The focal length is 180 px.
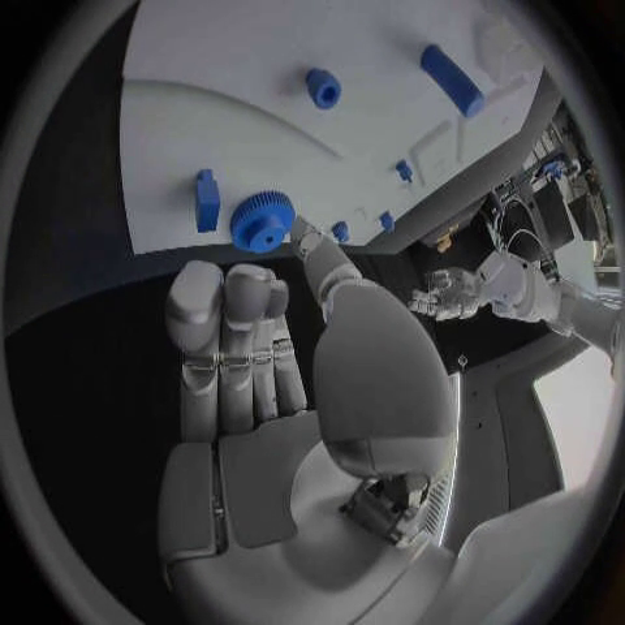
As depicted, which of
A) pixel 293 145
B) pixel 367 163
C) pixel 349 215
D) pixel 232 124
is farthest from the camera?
pixel 349 215

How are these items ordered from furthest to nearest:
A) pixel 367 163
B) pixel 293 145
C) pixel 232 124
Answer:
1. pixel 367 163
2. pixel 293 145
3. pixel 232 124

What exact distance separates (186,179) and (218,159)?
0.078 feet

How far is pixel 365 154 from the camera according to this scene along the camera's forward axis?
0.134 metres

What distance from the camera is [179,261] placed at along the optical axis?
15.2cm

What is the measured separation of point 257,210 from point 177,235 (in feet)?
0.243

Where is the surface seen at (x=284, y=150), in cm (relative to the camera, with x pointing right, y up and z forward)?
(-1.7, 9.3, 10.5)

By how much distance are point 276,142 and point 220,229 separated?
8.4cm

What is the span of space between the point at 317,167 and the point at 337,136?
0.100ft

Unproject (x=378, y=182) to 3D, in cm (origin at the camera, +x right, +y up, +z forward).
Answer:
(8.5, 12.4, 18.0)

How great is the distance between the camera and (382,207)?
0.802 ft

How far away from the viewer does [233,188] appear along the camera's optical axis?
115 millimetres

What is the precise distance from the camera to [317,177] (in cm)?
14.3

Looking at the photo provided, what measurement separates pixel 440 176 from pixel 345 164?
193 mm

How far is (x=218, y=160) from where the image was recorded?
0.089 metres

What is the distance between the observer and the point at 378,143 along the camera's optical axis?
12.3 cm

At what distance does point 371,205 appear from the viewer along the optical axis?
22.5 centimetres

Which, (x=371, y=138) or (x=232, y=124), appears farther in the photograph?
(x=371, y=138)

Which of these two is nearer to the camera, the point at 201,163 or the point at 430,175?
the point at 201,163

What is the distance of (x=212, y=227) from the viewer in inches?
3.81

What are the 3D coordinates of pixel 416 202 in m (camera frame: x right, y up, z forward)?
(0.207, 0.168, 0.274)

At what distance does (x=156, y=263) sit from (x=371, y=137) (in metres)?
0.221

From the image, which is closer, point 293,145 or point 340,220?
point 293,145
